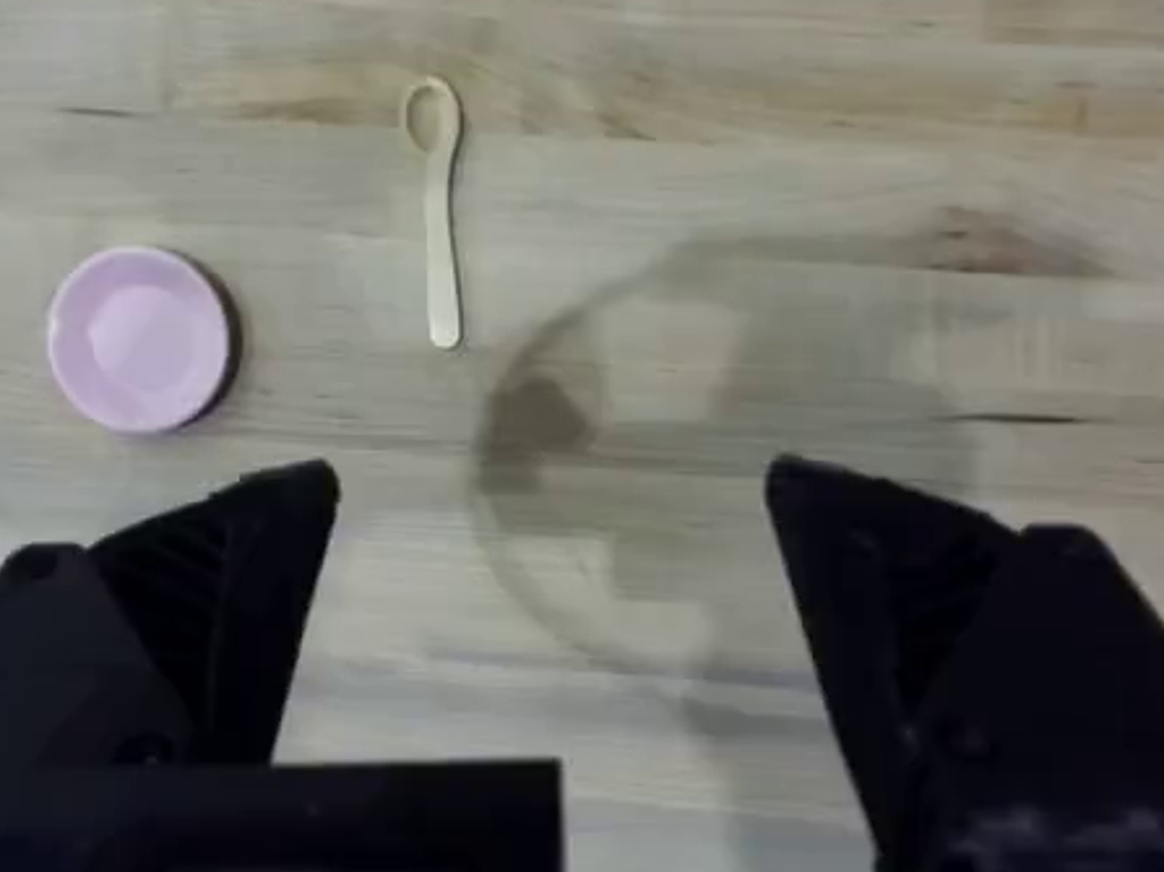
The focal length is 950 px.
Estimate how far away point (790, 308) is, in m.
0.392
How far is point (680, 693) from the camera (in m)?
0.408
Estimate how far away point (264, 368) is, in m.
0.410
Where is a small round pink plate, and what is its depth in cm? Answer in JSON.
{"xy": [141, 321], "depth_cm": 40.7}
